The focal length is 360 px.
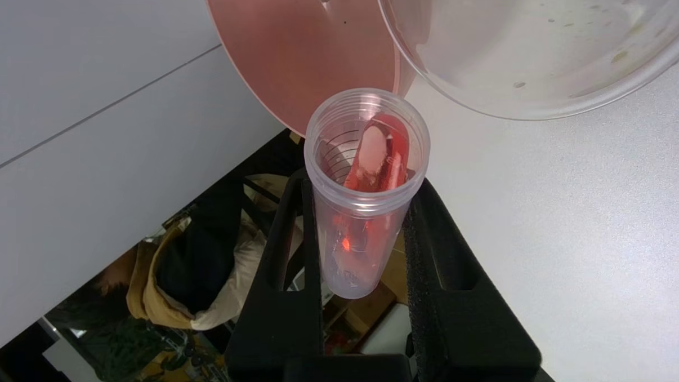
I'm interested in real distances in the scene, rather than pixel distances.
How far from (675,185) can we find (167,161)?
520 millimetres

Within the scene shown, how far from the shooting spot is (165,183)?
1.786 feet

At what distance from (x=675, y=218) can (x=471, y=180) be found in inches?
4.71

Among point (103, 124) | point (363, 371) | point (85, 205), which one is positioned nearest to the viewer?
point (363, 371)

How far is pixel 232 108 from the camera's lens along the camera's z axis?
0.541 meters

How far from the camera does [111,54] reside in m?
0.296

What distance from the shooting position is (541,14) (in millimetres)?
186

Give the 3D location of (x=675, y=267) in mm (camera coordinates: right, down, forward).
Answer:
(200, 46, 221)

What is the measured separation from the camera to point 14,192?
0.317 meters

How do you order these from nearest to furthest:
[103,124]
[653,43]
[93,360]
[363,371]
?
[363,371]
[653,43]
[103,124]
[93,360]

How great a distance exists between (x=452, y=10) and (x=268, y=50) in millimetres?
127

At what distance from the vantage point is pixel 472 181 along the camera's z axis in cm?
28.9

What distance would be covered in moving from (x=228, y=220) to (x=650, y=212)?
838 mm

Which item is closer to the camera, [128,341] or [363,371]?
[363,371]

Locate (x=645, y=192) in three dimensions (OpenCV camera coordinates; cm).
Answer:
(17.0, 0.1, 20.6)

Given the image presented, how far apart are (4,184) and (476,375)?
395 mm

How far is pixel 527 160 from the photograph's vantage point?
0.244 metres

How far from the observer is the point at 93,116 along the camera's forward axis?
32.8cm

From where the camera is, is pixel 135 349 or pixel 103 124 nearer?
pixel 103 124

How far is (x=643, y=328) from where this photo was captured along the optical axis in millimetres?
264

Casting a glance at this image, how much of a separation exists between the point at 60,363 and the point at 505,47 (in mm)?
2856

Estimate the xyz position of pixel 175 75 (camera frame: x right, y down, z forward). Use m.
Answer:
(-0.175, -0.124, 0.382)

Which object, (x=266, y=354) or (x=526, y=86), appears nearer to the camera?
(x=266, y=354)
